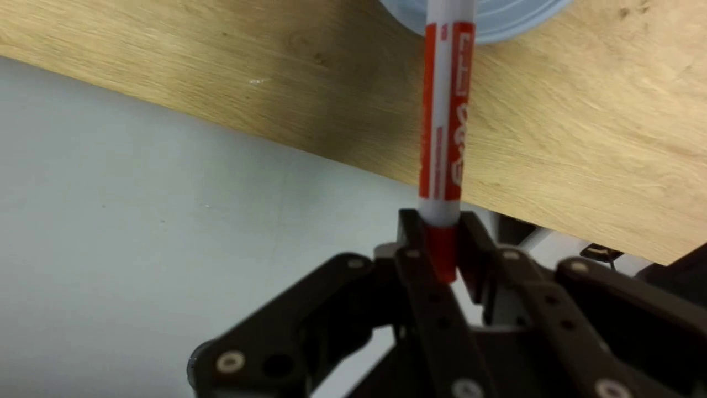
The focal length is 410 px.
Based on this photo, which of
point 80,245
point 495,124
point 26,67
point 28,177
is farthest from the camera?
point 80,245

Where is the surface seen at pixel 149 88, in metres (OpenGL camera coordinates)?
(-0.170, 0.092, -0.332)

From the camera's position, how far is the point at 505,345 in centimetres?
9.1

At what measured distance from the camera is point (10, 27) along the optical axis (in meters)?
0.299

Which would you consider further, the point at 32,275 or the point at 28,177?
the point at 32,275

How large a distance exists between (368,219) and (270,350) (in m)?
0.590

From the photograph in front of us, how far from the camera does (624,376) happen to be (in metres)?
0.072

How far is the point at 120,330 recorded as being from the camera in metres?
0.760

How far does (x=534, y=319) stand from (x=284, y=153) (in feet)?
1.778

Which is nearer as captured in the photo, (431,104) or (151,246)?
(431,104)

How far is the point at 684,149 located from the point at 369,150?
0.296 metres

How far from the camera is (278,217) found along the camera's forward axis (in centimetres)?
66.9

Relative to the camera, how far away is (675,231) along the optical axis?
46.7cm

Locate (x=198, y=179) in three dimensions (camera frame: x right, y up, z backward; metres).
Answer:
(-0.241, 0.031, -0.616)

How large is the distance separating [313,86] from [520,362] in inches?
11.24

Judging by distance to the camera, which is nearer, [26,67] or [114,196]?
[26,67]

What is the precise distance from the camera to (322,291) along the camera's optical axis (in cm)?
10.7

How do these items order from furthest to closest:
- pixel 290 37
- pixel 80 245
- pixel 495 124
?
pixel 80 245 → pixel 495 124 → pixel 290 37

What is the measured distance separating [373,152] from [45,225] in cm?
57.6

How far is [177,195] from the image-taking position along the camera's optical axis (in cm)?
62.9

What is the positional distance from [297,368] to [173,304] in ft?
2.436

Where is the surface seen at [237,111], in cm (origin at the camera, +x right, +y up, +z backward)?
(-10.2, 7.6, -34.8)

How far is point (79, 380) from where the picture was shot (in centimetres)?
82.7
